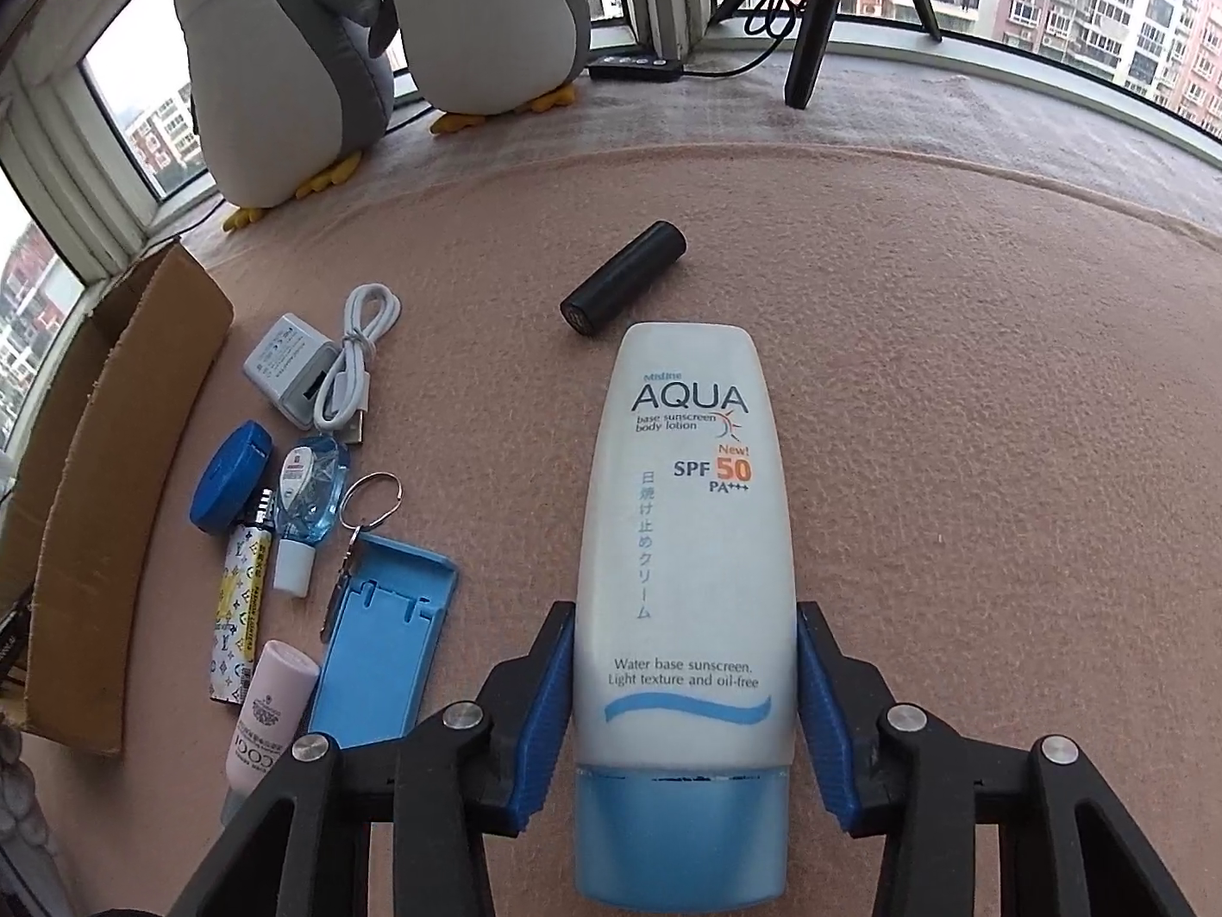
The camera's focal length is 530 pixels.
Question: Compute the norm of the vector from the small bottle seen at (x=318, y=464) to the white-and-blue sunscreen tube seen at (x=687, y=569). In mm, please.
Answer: 133

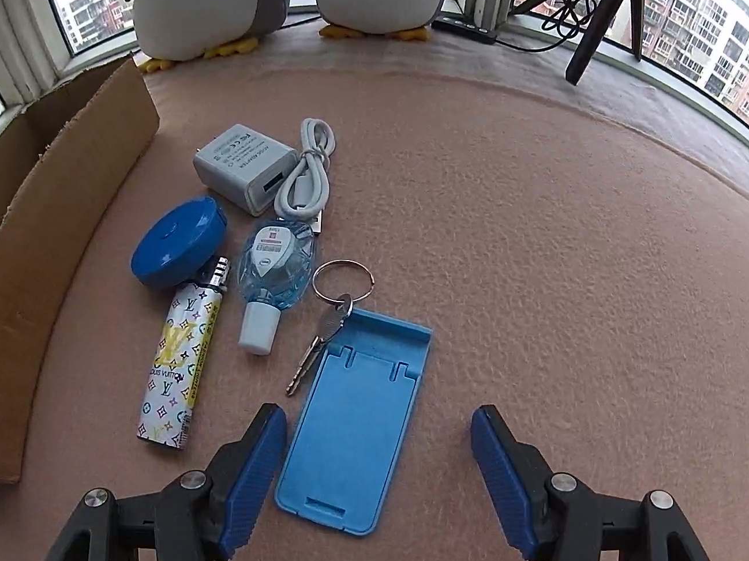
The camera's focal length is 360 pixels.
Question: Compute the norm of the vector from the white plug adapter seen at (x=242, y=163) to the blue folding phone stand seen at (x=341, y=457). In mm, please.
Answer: 134

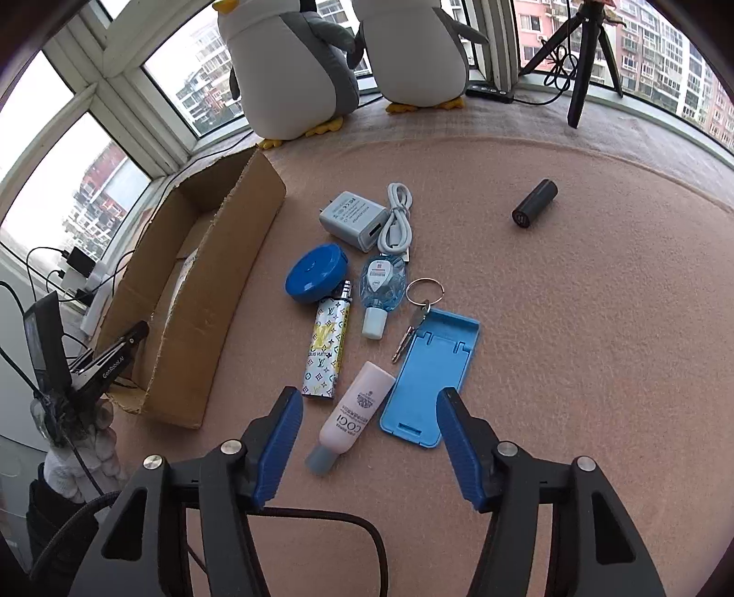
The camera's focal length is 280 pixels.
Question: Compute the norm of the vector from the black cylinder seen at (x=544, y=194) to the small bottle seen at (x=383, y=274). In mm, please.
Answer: 142

